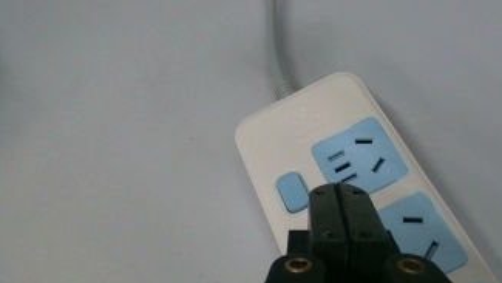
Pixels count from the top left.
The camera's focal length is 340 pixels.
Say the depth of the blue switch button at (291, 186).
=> about 15.2 centimeters
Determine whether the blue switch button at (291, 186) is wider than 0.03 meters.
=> no
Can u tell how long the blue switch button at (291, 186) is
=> about 1.8 centimeters
